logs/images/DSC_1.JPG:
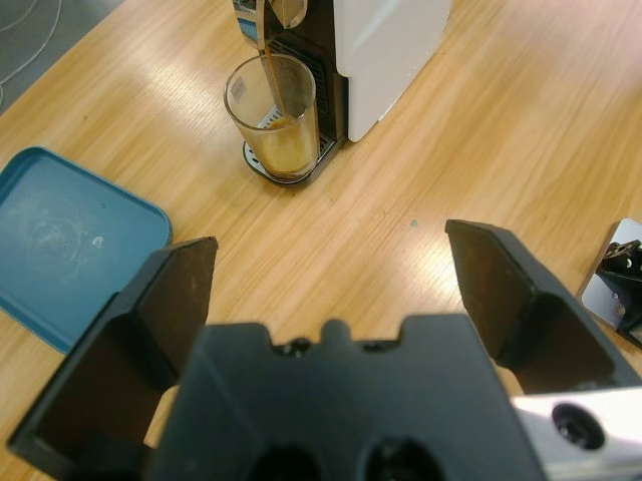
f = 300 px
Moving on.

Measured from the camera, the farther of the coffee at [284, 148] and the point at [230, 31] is the point at [230, 31].
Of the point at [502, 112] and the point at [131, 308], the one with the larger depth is the point at [502, 112].
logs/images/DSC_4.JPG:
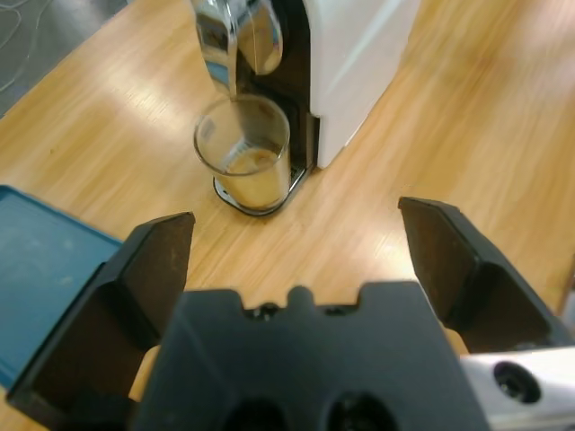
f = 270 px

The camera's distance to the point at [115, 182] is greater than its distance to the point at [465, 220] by two hundred twenty-seven millimetres.
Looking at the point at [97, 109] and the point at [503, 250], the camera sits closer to the point at [503, 250].
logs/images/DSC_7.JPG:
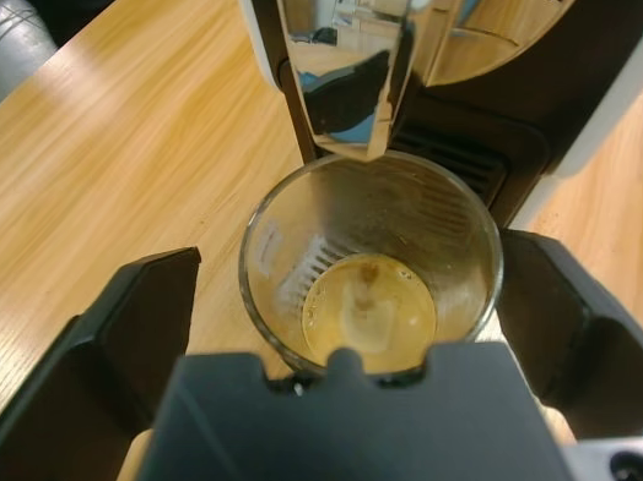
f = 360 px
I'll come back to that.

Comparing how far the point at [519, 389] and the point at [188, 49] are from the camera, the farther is the point at [188, 49].
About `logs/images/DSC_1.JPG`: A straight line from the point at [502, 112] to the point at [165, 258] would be three hundred ninety-four millimetres long.
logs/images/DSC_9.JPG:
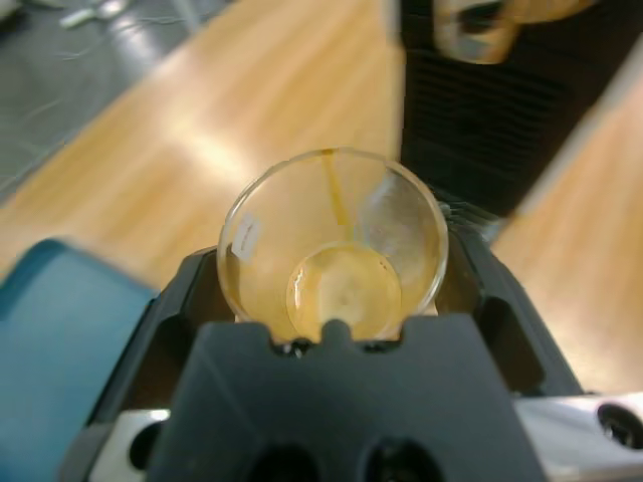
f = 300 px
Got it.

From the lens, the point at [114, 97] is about one thousand five hundred seventy-eight millimetres away.
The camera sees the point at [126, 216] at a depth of two hundred sixty-nine millimetres.
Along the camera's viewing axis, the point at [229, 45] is three hundred forty-eight millimetres out.
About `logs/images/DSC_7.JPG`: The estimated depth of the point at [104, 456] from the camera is seventy-three millimetres.
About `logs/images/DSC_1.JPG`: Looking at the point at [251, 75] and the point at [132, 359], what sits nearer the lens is the point at [132, 359].
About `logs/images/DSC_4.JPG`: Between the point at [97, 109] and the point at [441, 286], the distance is four hundred forty millimetres.
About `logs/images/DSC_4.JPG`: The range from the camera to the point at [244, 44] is one hundred fifty-nine millimetres.
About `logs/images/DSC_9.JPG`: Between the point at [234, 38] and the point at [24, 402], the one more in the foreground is the point at [24, 402].
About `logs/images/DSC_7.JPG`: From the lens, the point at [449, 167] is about one hundred fifteen millimetres away.
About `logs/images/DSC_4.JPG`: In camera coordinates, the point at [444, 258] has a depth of eighty-seven millimetres.
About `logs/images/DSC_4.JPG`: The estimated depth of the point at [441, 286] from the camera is eighty-seven millimetres.
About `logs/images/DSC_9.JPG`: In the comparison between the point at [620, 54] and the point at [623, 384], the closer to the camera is the point at [620, 54].
